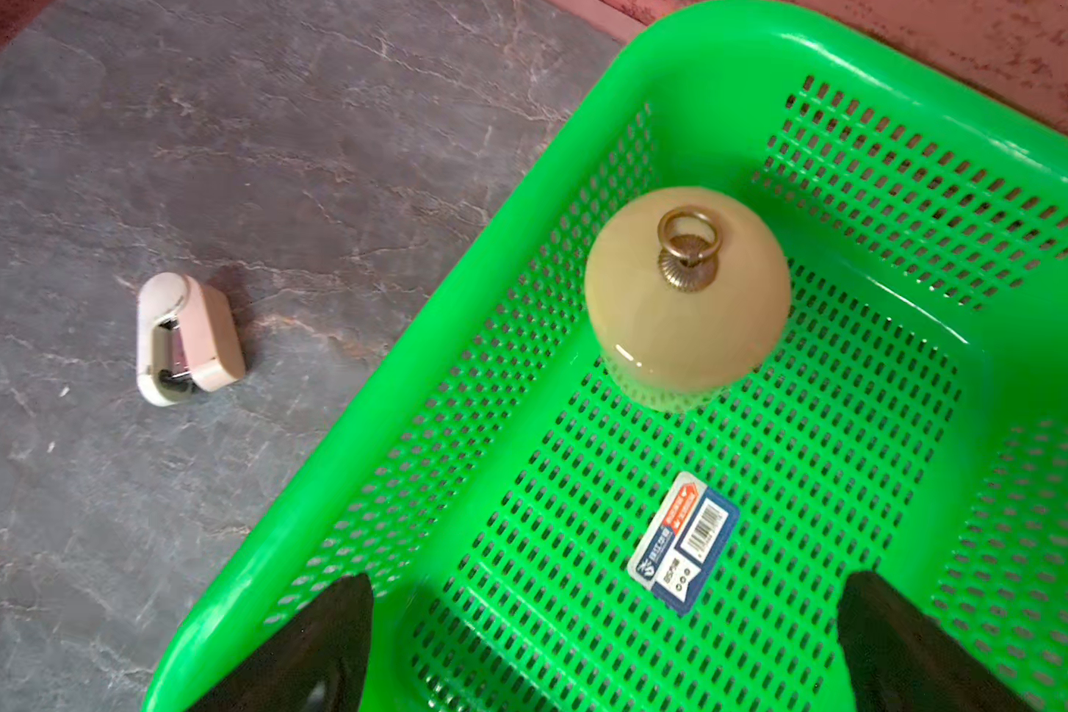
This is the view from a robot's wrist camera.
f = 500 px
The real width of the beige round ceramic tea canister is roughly 80 millimetres.
